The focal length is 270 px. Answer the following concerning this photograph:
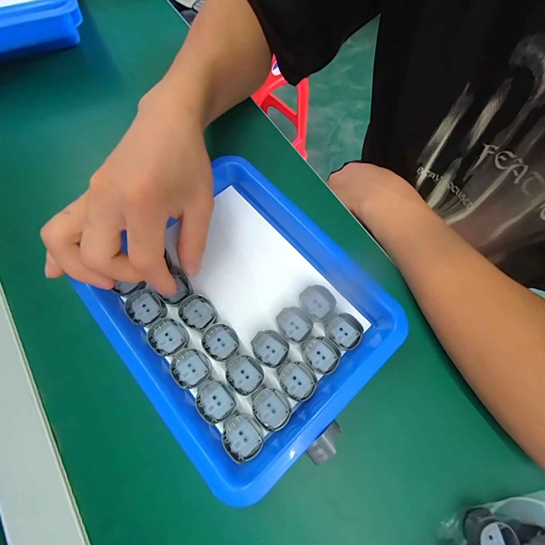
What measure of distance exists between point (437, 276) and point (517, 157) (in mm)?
101

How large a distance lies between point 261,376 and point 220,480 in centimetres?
6.4

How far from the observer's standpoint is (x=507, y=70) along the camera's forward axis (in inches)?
6.80

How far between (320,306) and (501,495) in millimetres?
175

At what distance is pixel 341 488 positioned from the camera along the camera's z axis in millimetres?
185

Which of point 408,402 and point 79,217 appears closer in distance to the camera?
point 79,217

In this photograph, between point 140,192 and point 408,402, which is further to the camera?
point 408,402

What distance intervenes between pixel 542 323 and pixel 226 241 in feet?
0.760

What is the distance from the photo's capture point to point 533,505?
177 millimetres

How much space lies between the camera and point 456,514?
17.8cm

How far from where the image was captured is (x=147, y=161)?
158 mm

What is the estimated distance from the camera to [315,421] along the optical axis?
176mm

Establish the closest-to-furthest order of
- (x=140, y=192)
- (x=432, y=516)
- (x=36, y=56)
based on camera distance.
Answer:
(x=140, y=192)
(x=432, y=516)
(x=36, y=56)

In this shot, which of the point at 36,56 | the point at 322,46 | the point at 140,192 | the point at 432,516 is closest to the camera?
the point at 140,192

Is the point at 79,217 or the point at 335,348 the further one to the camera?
the point at 335,348

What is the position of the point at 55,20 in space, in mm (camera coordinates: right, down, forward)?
(-214, -250, 265)

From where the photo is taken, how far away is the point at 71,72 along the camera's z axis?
0.376 meters

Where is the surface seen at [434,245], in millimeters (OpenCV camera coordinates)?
(129, -21, 213)

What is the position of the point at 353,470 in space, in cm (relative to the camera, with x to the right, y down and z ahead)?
(5.8, 14.0, 18.9)

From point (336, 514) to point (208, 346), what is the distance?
0.140 m

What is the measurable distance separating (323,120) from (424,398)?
1.396 metres

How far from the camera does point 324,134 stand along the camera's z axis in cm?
125.9

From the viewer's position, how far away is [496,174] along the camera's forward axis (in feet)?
0.693
